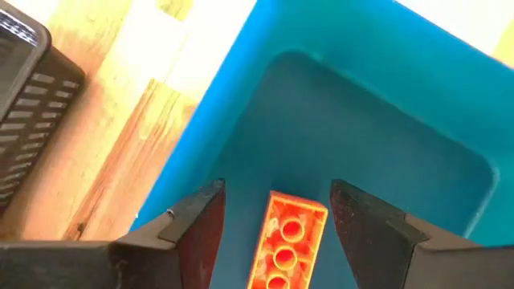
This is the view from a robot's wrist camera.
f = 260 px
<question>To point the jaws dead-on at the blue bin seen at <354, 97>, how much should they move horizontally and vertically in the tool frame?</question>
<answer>Right: 2 inches and up: 1 inch</answer>
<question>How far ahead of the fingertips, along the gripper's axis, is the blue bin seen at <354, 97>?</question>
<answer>3 inches</answer>
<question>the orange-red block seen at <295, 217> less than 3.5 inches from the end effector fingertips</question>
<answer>Yes</answer>
